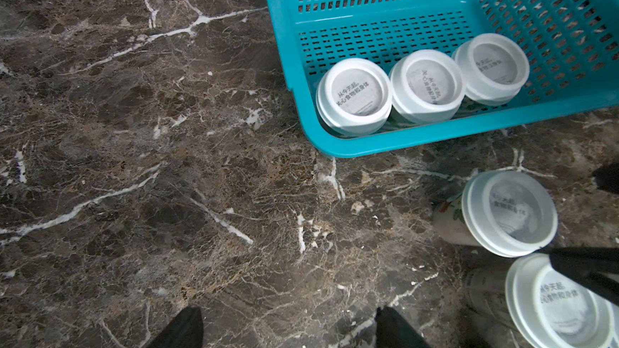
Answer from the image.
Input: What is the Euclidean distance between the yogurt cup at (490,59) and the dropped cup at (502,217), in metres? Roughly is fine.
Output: 0.16 metres
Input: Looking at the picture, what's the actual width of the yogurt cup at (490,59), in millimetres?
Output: 66 millimetres
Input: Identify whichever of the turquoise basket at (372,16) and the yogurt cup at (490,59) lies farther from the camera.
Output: the turquoise basket
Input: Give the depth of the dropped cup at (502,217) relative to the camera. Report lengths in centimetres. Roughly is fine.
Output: 21 centimetres
